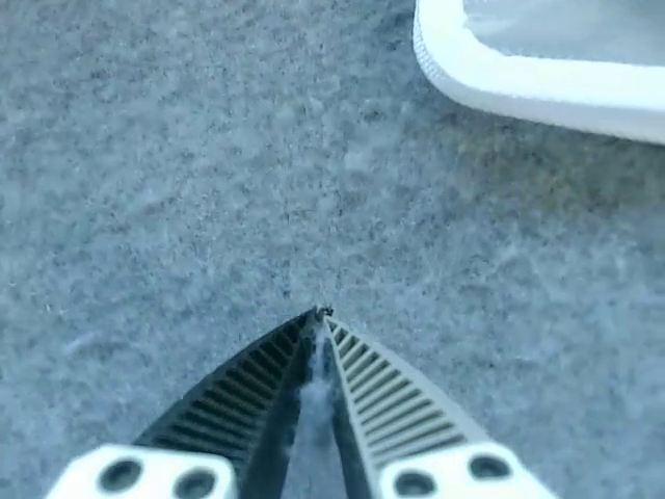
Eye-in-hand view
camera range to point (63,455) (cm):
15
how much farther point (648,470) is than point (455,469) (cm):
5
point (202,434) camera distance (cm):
9
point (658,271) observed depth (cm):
13
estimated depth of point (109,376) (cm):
15
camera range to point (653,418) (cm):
13
